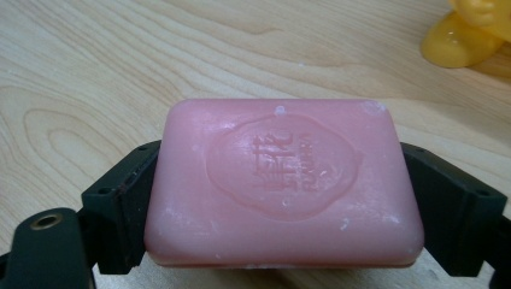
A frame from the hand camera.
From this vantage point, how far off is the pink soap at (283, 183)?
About 6.9 centimeters.

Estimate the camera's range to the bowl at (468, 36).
I'd say 13.5 centimeters.

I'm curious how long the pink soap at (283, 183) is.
Estimated 7.1 centimeters.

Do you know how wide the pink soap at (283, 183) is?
Roughly 4.7 centimeters.

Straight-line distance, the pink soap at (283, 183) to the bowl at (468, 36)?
My estimate is 13.9 centimeters.

